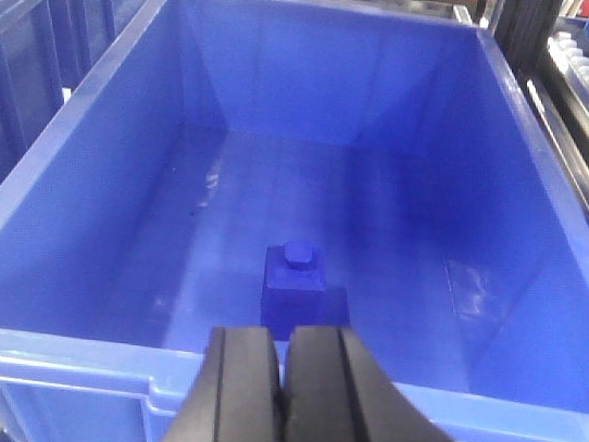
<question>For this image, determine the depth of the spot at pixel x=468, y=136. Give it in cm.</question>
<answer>54.3cm</answer>
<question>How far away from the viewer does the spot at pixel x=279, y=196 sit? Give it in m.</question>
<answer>0.592m</answer>
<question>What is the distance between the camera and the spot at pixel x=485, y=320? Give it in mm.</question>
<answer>435mm</answer>
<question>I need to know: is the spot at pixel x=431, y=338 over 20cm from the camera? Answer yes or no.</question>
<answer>Yes</answer>
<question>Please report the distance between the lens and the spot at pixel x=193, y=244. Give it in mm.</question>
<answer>518mm</answer>
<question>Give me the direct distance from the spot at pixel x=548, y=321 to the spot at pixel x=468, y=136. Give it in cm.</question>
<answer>25.1cm</answer>
